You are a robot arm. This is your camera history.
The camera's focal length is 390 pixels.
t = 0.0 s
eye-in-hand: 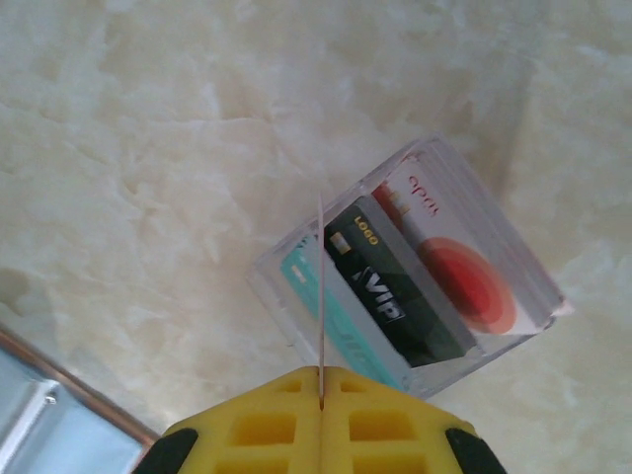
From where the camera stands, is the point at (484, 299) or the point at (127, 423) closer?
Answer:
point at (484, 299)
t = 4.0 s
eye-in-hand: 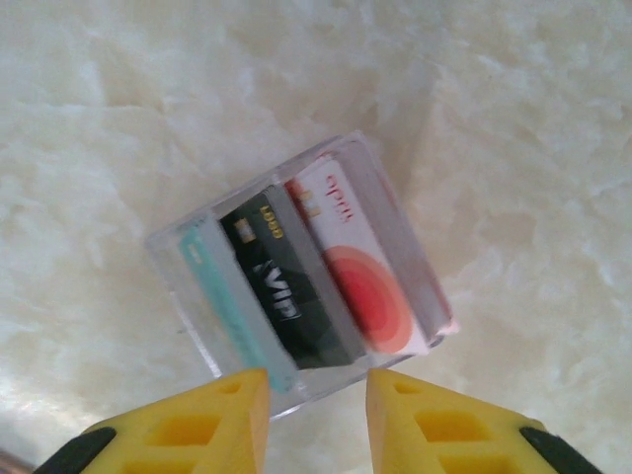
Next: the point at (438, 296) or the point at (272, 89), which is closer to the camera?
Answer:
point at (438, 296)
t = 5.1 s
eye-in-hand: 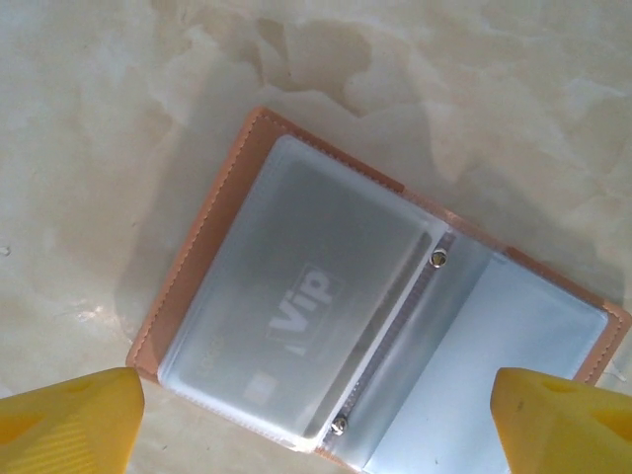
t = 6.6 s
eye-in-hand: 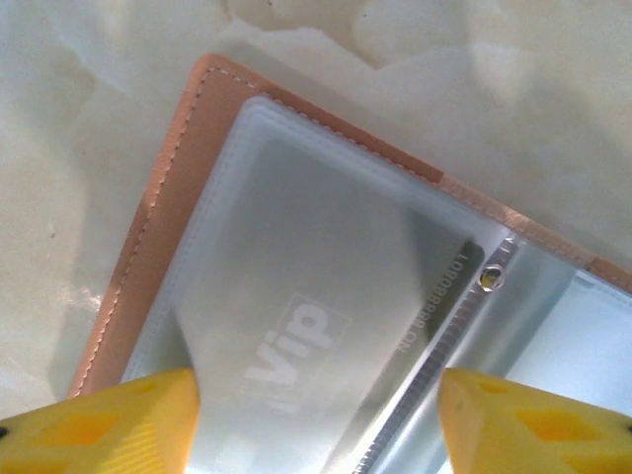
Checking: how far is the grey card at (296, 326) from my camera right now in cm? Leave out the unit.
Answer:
9.1
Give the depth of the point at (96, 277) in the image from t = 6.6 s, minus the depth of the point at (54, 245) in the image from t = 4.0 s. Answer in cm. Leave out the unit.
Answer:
-11.8
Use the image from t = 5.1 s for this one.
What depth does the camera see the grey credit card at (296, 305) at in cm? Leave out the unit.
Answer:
13.1
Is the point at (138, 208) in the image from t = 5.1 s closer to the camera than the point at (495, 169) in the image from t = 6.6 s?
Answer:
nope
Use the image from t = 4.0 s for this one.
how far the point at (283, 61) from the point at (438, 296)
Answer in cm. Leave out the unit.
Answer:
16.0
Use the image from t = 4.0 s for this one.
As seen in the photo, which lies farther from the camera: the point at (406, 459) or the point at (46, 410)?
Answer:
point at (46, 410)
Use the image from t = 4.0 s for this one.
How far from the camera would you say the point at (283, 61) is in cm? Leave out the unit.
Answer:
22.6
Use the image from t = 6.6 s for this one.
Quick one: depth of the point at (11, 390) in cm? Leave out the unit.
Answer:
10.2
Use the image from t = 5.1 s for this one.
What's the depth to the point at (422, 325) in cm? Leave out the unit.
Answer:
13.6
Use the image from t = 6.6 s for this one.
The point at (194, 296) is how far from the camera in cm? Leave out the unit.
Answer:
9.1
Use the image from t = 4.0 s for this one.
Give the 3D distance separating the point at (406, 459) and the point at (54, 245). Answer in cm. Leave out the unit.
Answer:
22.5
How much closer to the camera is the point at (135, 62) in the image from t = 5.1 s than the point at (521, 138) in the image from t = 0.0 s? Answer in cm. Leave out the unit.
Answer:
10.5
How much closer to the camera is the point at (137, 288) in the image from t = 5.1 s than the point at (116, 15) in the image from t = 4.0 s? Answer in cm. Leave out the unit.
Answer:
7.6
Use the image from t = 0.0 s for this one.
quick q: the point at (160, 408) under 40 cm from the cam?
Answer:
yep
